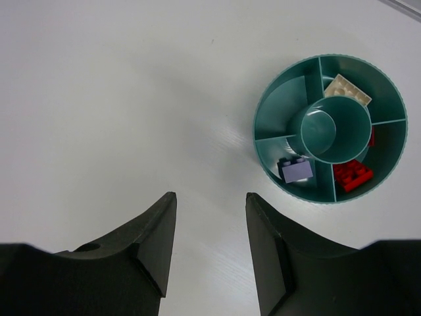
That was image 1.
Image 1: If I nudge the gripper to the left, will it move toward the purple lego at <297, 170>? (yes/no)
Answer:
No.
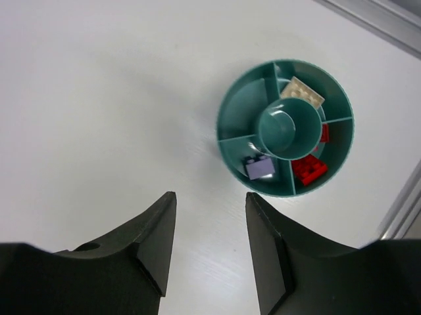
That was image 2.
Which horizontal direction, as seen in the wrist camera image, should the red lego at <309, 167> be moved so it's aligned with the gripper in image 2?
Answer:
Left.
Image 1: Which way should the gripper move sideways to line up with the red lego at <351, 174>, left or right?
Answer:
Right.
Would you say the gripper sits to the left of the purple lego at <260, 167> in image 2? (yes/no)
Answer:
Yes.
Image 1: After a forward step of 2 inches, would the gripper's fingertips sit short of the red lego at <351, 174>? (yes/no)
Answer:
Yes.
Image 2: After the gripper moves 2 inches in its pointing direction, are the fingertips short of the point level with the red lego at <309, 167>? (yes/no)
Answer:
Yes.
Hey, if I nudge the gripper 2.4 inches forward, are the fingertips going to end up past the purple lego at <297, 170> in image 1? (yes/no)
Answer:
No.
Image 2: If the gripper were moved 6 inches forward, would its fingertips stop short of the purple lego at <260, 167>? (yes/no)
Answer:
No.
